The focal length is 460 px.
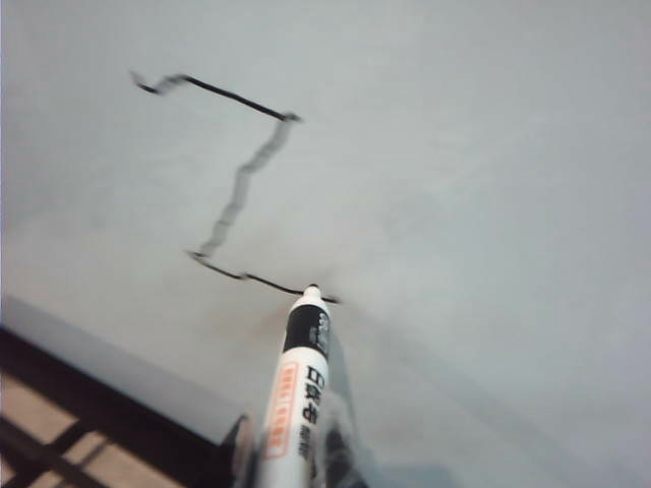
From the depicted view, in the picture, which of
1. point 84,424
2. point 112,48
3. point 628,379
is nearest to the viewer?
point 628,379

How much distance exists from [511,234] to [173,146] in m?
0.14

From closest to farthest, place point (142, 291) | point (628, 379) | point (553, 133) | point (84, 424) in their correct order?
point (553, 133) → point (628, 379) → point (142, 291) → point (84, 424)

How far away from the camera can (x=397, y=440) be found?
22.1 centimetres

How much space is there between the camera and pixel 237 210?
0.631ft

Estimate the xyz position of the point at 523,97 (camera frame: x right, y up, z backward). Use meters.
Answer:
(0.048, 0.036, -0.116)

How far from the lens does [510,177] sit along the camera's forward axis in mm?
127

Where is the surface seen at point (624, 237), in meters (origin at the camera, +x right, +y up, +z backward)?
(0.076, 0.001, -0.121)

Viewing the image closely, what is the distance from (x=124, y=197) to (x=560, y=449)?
0.723 ft

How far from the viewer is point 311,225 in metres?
0.17

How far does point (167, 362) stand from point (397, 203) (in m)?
0.23

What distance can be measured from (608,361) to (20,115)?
0.28 meters

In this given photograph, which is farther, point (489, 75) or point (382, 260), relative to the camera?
point (382, 260)

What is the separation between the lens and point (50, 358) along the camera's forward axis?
18.05 inches

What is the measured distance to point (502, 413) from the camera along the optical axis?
0.578ft

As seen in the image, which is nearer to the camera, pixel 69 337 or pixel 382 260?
pixel 382 260

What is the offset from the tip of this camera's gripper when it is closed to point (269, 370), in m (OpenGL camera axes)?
(-0.025, -0.032, -0.154)

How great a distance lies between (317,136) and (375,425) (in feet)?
0.48

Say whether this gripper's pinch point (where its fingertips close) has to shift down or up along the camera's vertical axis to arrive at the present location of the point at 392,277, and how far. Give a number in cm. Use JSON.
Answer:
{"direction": "up", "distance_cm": 2.5}

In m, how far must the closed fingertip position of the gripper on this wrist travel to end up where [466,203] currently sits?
0.08

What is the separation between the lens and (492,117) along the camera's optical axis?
0.12 metres

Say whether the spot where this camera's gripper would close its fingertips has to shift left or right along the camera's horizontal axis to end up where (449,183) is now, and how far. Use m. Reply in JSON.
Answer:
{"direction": "right", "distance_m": 0.044}

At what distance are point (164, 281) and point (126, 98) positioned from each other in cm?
10.5

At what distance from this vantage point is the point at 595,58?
0.10 m

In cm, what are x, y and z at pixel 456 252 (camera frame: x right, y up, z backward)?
(4.0, -0.3, -14.9)

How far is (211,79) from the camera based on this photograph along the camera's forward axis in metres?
0.16

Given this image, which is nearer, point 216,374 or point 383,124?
point 383,124
